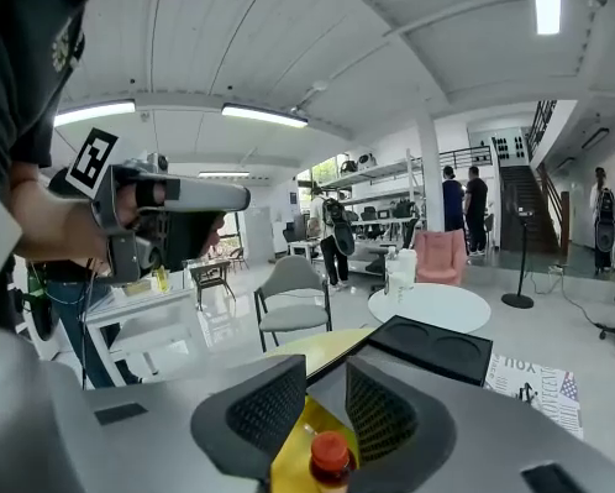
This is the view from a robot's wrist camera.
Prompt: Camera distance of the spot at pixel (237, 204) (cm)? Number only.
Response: 17.9

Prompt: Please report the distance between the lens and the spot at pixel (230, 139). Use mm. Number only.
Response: 3389

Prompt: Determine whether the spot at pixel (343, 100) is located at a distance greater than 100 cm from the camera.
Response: Yes.

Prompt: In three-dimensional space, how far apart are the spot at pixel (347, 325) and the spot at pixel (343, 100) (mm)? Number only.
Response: 3102

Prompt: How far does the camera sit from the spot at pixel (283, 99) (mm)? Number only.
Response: 2406

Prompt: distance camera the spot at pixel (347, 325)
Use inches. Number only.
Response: 68.1

